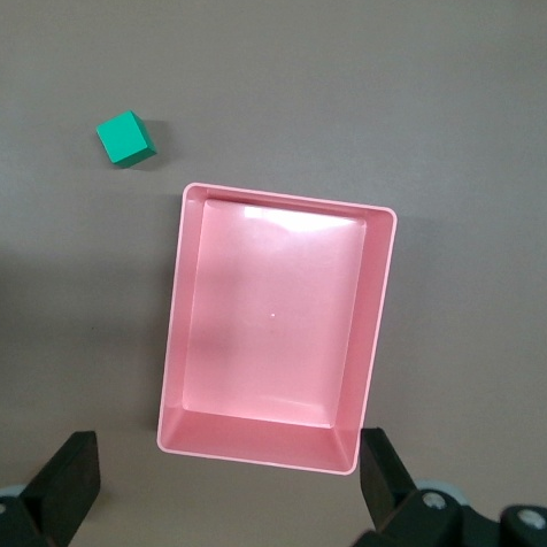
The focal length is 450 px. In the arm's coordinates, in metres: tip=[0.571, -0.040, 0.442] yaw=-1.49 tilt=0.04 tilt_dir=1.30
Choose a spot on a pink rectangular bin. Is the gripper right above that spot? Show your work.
Pink rectangular bin: at (280, 275)
Spot straight below the gripper: (260, 284)
Error right in the picture: about 0.028 m
Error up in the picture: about 0.012 m
Picture right, in the arm's axes = (cos(yaw), sin(yaw)) = (cos(-1.49), sin(-1.49)) = (0.081, -0.997)
Picture up, in the arm's axes = (-sin(yaw), cos(yaw)) = (0.997, 0.081)
Move = error right * picture right + error up * picture up = 0.028 * (0.081, -0.997) + 0.012 * (0.997, 0.081) = (0.014, -0.027) m
Goal = tip + move = (0.571, -0.040) + (0.014, -0.027) = (0.585, -0.067) m
Length of the move = sqrt(0.014^2 + (-0.027)^2) = 0.030 m
Lined up (within 0.02 m)? 0.030 >= 0.02, so no
